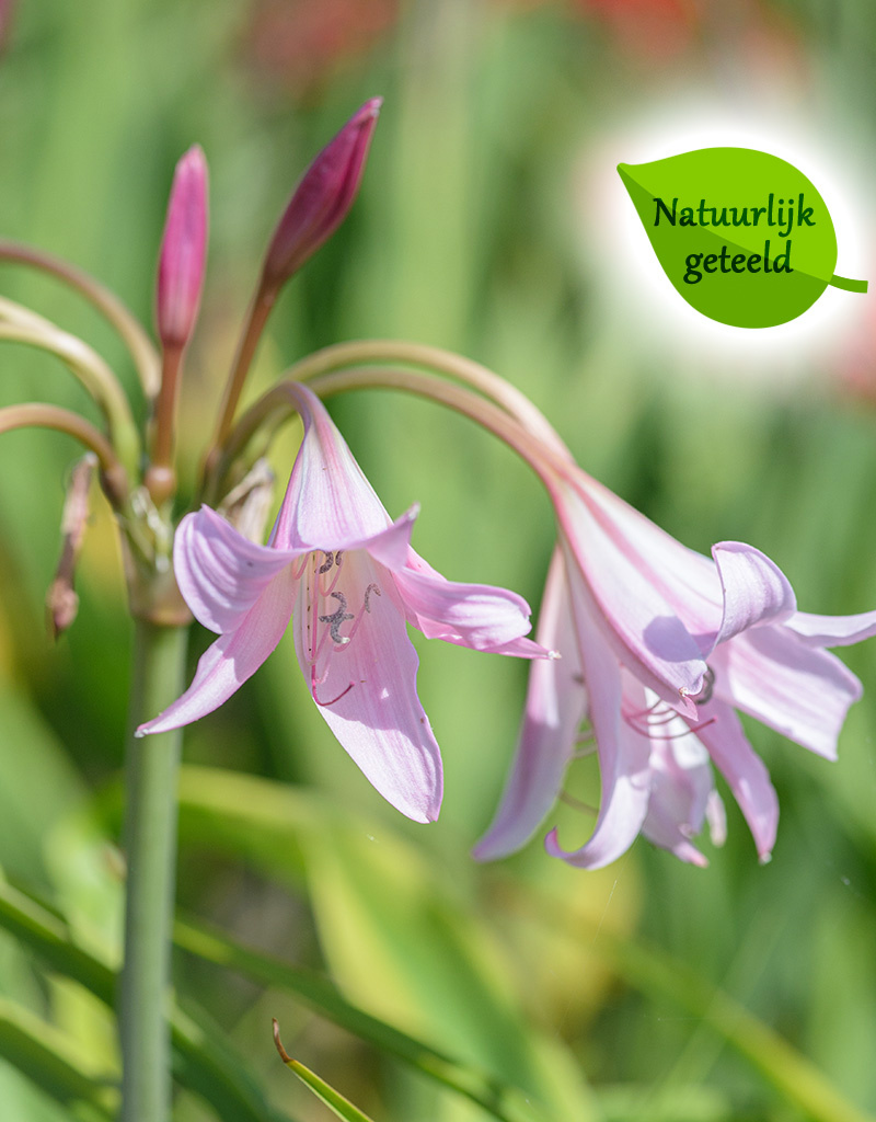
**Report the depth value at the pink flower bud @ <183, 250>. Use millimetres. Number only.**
390

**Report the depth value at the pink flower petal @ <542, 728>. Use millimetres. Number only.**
402

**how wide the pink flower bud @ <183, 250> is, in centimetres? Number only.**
1.0

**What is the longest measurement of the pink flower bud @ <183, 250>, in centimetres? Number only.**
4.9

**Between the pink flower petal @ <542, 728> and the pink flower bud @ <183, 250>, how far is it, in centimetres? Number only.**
14.6

